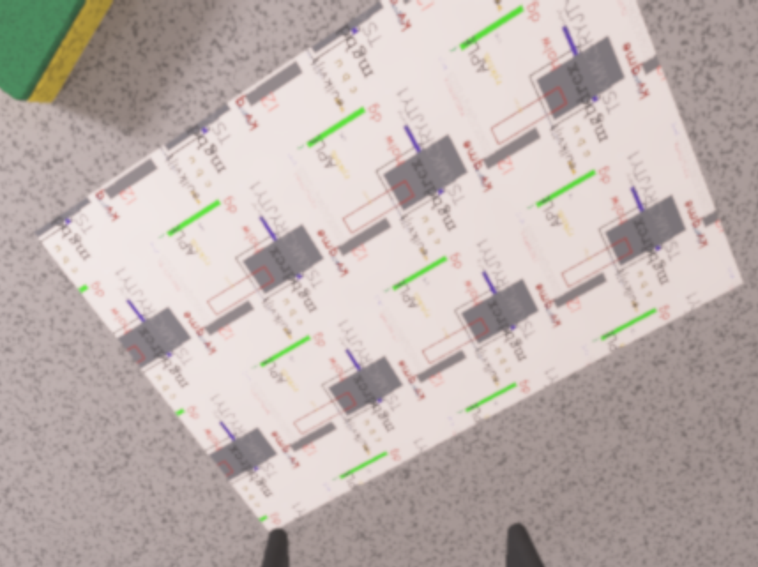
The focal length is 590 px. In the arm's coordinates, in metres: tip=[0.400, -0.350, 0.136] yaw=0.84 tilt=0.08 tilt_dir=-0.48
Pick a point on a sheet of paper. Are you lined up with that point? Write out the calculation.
Sheet of paper: at (401, 237)
Spot straight below the gripper: (370, 351)
Error right in the picture: about 0.017 m
Error up in the picture: about 0.061 m
Picture right, in the arm's axes = (cos(yaw), sin(yaw)) = (cos(0.84), sin(0.84)) = (0.667, 0.745)
Picture up, in the arm's axes = (-sin(yaw), cos(yaw)) = (-0.745, 0.667)
Move = error right * picture right + error up * picture up = 0.017 * (0.667, 0.745) + 0.061 * (-0.745, 0.667) = (-0.034, 0.053) m
New position = tip + move = (0.400, -0.350) + (-0.034, 0.053) = (0.366, -0.297) m
Length of the move = sqrt((-0.034)^2 + 0.053^2) = 0.063 m
Lined up (within 0.02 m)? 0.063 >= 0.02, so no
